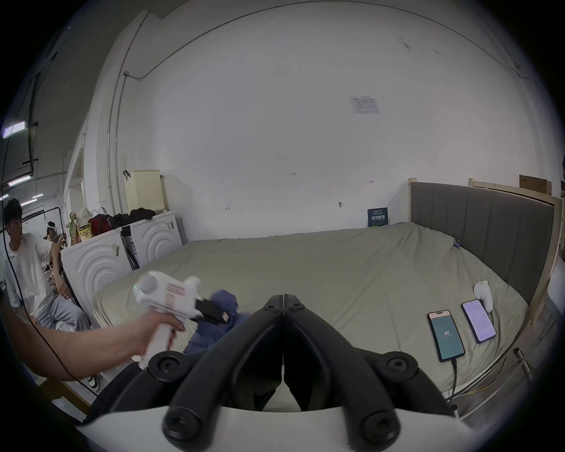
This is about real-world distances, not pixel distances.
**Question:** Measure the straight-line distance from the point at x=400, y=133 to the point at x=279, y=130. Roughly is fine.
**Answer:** roughly 1013 millimetres

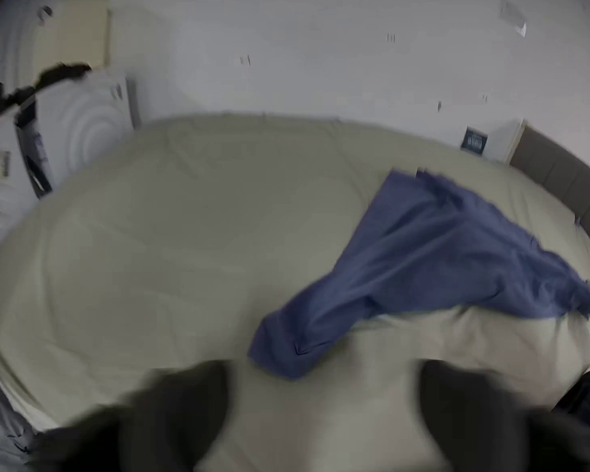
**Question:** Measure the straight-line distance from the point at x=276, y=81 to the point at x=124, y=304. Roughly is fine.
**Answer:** roughly 1090 millimetres

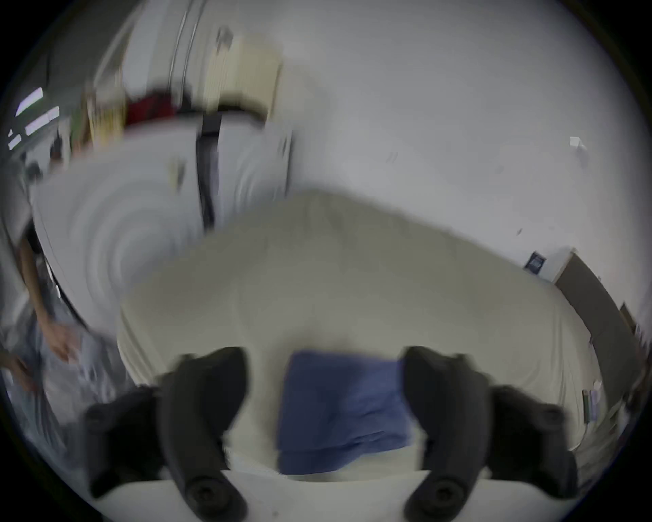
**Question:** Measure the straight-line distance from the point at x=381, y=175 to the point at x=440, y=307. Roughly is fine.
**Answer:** roughly 850 millimetres

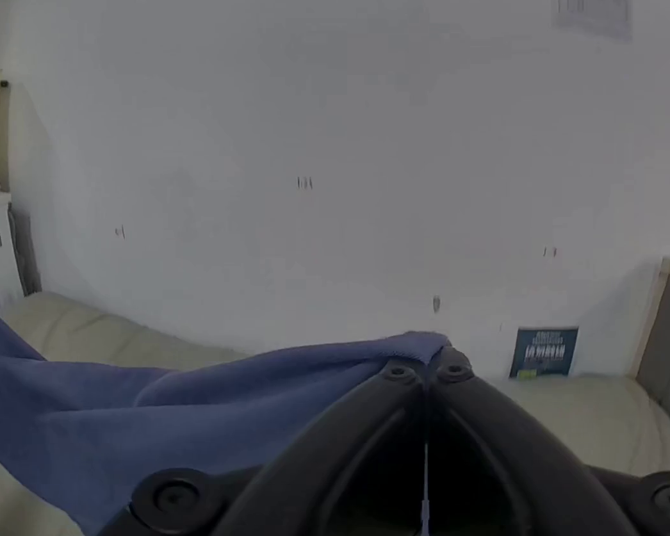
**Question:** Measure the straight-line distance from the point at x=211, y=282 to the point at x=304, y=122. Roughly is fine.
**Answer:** roughly 516 millimetres

